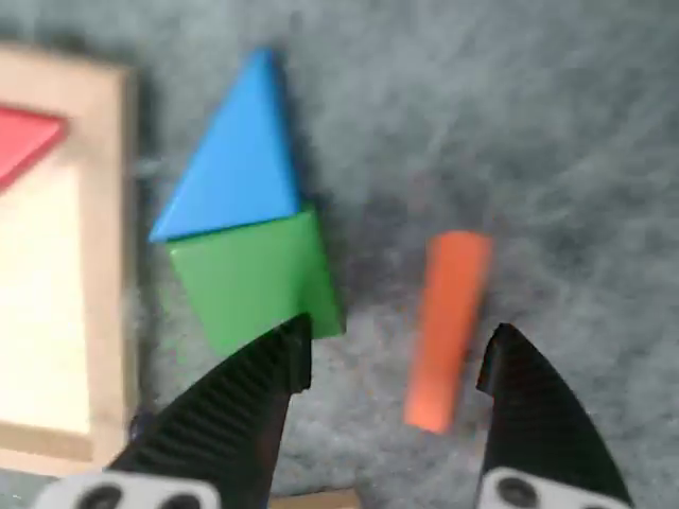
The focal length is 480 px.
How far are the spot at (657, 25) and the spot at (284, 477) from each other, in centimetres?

Roughly 15.1 cm.

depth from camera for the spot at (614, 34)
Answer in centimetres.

About 9.0 cm from the camera.

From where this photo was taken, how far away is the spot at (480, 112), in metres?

Approximately 0.097 m.

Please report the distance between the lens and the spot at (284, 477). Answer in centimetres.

Somewhere near 15.3 cm.

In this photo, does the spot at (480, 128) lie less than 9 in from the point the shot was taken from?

yes

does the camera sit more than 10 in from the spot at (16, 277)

no

